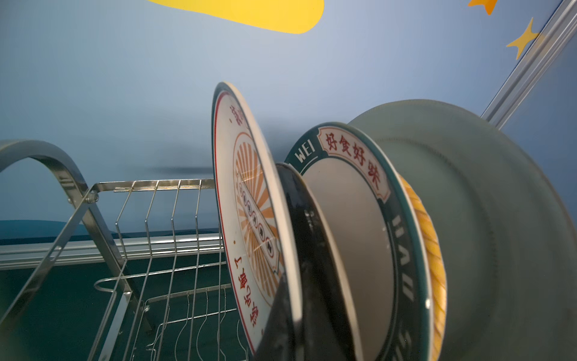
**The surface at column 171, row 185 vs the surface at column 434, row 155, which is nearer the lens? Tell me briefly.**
Should be the surface at column 434, row 155.

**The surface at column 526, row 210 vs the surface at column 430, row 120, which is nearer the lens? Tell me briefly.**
Should be the surface at column 526, row 210.

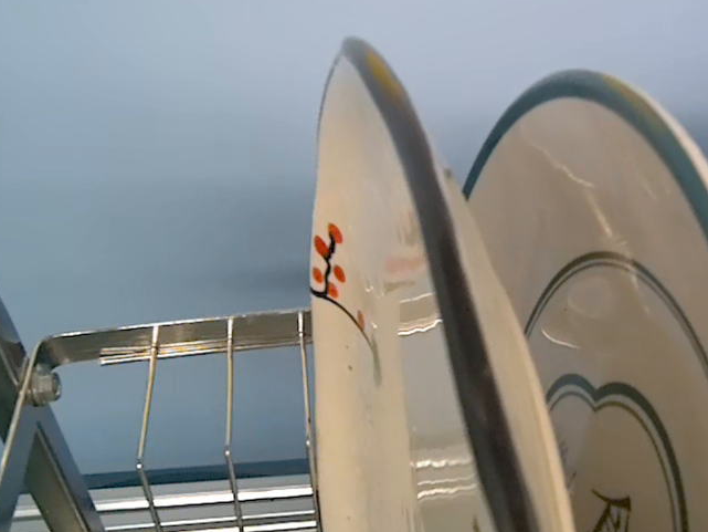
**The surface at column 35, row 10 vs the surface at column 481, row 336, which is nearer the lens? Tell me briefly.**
Should be the surface at column 481, row 336.

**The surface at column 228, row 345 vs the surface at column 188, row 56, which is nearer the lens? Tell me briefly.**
Should be the surface at column 228, row 345.

